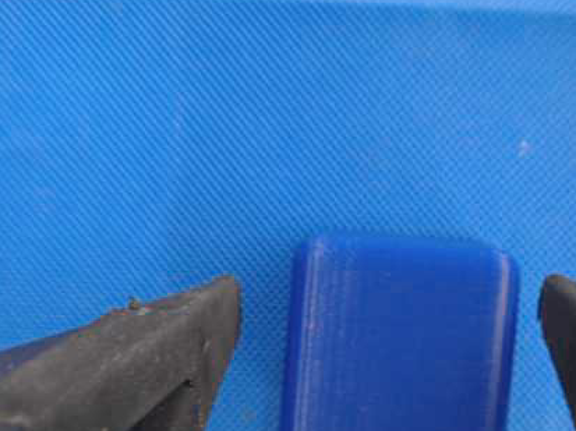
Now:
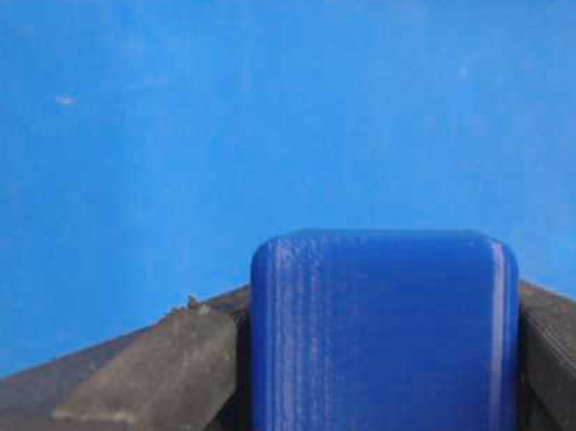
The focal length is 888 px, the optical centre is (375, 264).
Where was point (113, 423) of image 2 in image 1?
on the gripper
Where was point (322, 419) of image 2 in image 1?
moved
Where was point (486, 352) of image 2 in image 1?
moved
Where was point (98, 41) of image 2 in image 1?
out of view
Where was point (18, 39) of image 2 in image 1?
out of view
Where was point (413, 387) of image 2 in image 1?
moved
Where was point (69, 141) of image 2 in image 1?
out of view
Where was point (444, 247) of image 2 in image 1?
moved
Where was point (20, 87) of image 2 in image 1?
out of view
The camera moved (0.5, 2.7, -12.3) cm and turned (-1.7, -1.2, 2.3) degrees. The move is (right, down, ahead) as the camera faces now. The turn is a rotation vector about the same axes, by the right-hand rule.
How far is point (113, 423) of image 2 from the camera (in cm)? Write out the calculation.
Match in image 1: it moves with the camera, so can't triangulate
Depth: about 9.2 cm
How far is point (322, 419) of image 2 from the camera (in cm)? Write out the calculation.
Match in image 1: it moved, so can't triangulate
Depth: about 12.3 cm
